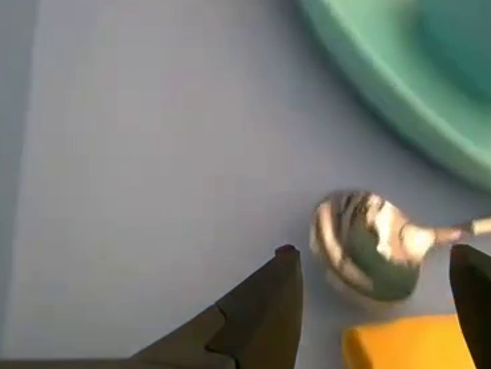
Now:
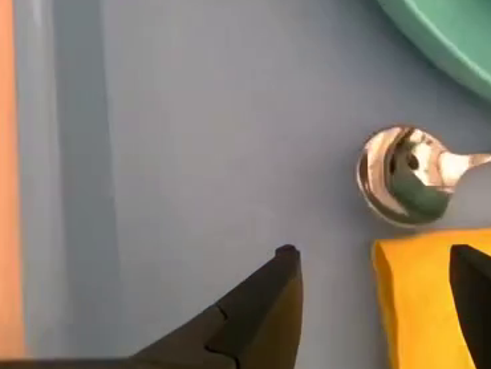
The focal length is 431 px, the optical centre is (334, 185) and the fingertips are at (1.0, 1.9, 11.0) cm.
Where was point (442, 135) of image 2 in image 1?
[402, 205]
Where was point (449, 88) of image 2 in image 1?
[413, 164]
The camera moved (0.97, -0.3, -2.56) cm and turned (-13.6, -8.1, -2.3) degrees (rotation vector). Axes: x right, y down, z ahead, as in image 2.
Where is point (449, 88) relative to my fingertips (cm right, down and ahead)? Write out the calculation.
Same point in image 1: (413, 164)
Lens distortion: small
Corrected for the turn = (413, 164) rotated by (13.6, 8.1, 2.3) degrees = (486, 60)
Shift in x = 486 - 449 = 37 px
Pixels from centre = 486 - 334 = 152 px
Depth = (focal length * move right - pixels from centre * move ahead) / shift = (431 * 0.97 - 152 * (-2.56)) / 37 = (418.07 - (-389.12)) / 37 = 807.19 / 37 = 21.8 cm
Right of the camera = (x - centre x) * depth / focal length = (449 - 334) * 21.8 / 431 = 5.8 cm
Down from the camera = (y - centre y) * depth / focal length = (88 - 185) * 21.8 / 431 = -4.9 cm
Offset = (right, down, depth) - fingertips = (5.8, -4.9, 21.8) - (1.0, 1.9, 11.0) = (4.8, -6.8, 10.8) cm
Would closing now pinch that exact spot? no
